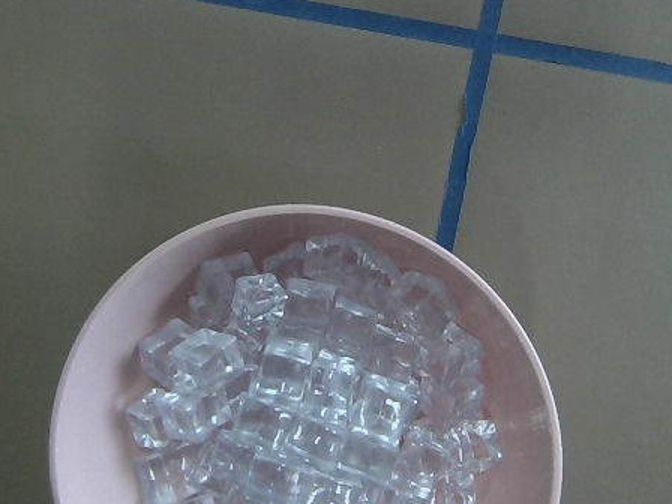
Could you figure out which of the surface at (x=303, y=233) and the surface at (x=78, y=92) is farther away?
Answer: the surface at (x=78, y=92)
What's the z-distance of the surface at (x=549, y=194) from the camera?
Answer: 36.0 centimeters
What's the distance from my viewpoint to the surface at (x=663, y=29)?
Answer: 34.9 centimeters
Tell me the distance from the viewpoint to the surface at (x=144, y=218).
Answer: 37.5 centimeters
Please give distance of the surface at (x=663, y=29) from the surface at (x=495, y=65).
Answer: 8.7 centimeters
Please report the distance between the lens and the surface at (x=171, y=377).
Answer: 32.2 centimeters
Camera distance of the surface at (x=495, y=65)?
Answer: 35.6 centimeters
